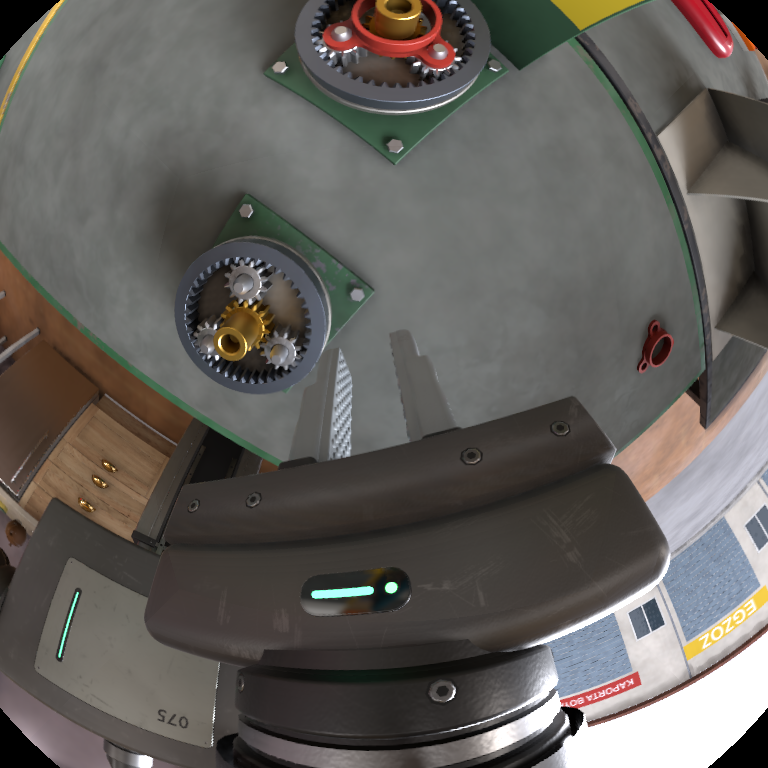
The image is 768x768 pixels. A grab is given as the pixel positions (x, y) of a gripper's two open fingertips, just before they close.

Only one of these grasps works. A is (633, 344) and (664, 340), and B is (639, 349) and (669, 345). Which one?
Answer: B

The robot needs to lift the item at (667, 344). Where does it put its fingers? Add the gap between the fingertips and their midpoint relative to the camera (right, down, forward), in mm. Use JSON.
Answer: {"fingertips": [[633, 374], [666, 323]], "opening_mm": 88, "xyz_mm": [362, -47, 297]}

